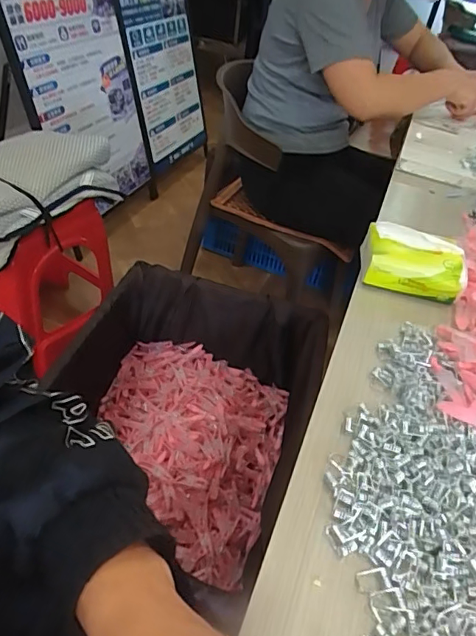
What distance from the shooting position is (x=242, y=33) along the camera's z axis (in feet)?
7.071

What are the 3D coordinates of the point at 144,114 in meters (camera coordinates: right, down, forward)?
(-0.337, -0.734, 1.794)

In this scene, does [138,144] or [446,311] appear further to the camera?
[138,144]

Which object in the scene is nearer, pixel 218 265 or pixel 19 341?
pixel 19 341

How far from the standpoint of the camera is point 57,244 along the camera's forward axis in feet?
3.742

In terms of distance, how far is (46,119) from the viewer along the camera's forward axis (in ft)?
4.633

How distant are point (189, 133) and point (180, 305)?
1.154 m

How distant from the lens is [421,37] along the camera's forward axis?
4.264 ft

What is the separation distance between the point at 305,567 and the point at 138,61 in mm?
1711

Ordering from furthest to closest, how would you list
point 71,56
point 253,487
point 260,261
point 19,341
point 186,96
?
point 186,96
point 260,261
point 71,56
point 253,487
point 19,341

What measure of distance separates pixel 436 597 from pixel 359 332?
0.918 ft

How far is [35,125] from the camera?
1.394 meters

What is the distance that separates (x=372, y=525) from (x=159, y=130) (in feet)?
5.865

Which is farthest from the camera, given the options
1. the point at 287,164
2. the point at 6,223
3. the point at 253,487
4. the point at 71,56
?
the point at 71,56

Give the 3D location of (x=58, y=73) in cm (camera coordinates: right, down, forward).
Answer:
(-52.1, -70.9, 143.5)

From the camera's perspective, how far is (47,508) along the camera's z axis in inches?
11.60

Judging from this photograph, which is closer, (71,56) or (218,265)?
(71,56)

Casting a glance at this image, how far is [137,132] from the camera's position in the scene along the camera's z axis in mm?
1768

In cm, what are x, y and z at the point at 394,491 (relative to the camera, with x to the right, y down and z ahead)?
(12.2, 13.5, 39.5)

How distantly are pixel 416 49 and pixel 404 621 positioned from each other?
140.1cm

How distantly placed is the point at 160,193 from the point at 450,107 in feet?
3.822

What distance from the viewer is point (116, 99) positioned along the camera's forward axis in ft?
5.424

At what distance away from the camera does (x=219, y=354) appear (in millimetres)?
1217
